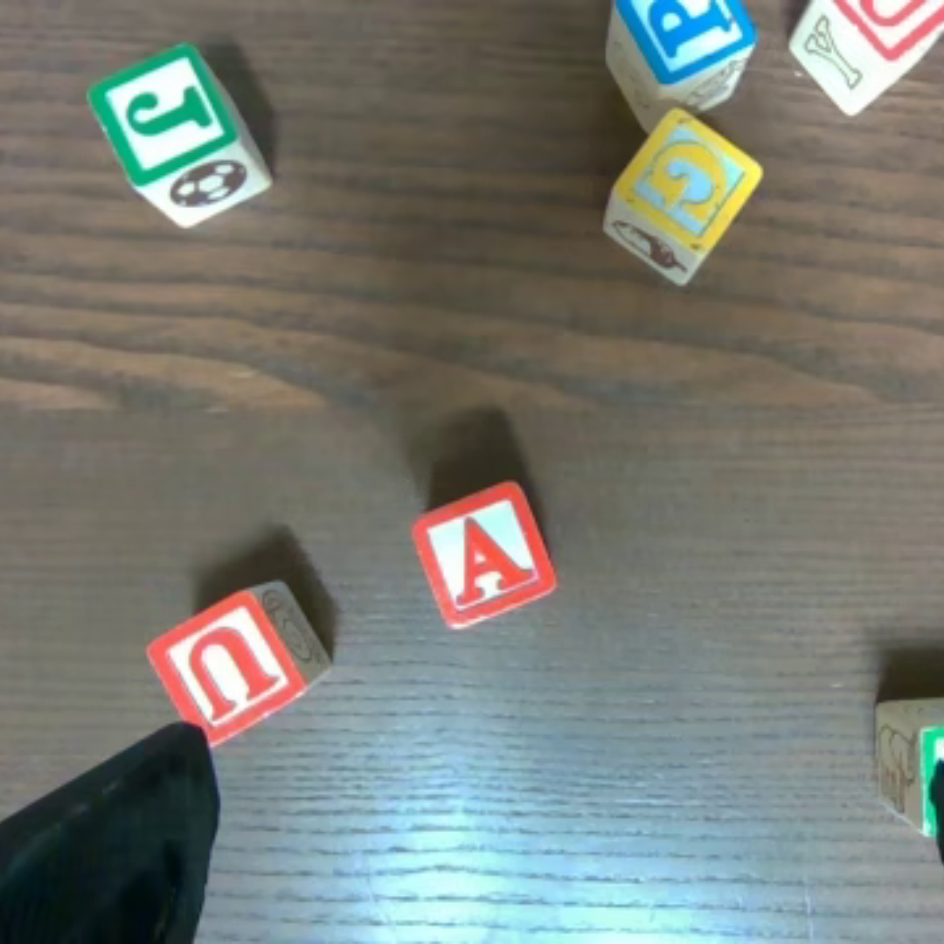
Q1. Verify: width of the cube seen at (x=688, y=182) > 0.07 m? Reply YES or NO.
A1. NO.

